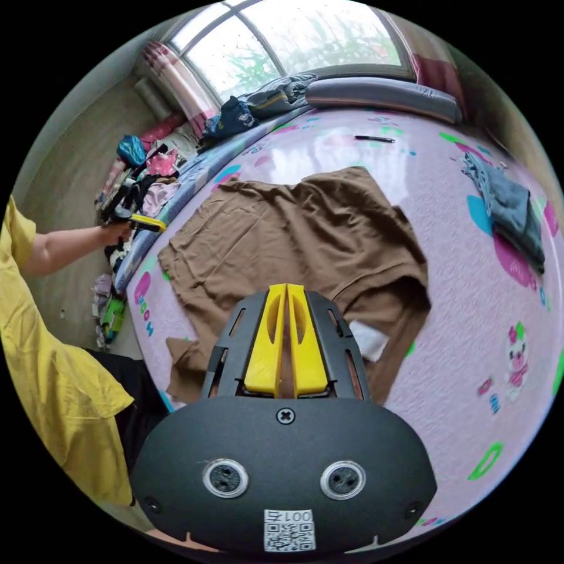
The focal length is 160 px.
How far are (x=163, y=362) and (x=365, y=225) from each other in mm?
596

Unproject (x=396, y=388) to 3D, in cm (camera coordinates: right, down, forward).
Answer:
(16.4, 14.5, 18.0)

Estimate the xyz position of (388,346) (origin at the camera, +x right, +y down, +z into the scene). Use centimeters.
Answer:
(15.3, 8.6, 20.5)

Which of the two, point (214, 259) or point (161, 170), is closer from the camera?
point (214, 259)

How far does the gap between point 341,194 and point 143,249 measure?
961mm

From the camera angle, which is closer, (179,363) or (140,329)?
(179,363)

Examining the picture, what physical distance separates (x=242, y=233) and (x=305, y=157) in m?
0.39

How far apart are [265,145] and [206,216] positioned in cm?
55.6

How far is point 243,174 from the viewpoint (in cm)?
60.6

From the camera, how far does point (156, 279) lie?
53.7cm

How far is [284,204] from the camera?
0.39 meters

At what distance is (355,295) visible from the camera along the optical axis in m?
0.25

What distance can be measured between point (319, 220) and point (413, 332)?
275mm

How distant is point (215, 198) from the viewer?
580 millimetres

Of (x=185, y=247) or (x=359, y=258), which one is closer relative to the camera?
(x=359, y=258)

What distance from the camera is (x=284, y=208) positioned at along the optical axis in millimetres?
386

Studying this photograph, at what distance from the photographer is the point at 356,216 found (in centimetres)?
29.6

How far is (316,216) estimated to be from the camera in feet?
1.10

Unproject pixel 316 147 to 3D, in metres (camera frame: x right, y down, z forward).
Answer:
(0.132, -0.558, 0.508)

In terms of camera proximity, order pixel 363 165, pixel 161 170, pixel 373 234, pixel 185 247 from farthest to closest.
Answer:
pixel 161 170 > pixel 185 247 > pixel 363 165 > pixel 373 234

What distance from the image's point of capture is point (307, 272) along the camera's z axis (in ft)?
0.95

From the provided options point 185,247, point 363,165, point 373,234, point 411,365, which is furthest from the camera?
point 185,247

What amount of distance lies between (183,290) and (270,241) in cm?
28.8
